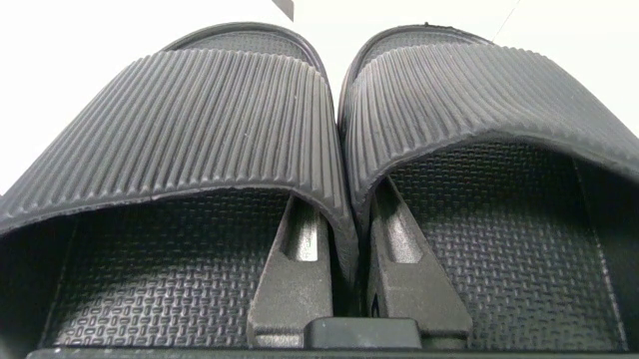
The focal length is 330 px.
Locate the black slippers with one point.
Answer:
(200, 130)

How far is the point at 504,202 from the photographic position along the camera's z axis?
113 millimetres
